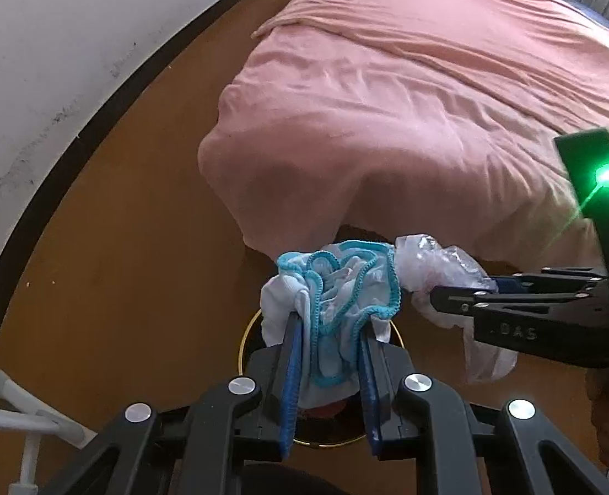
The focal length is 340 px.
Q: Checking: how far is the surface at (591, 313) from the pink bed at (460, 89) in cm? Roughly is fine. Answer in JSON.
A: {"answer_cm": 61}
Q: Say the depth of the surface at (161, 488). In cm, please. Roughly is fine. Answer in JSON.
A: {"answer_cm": 6}
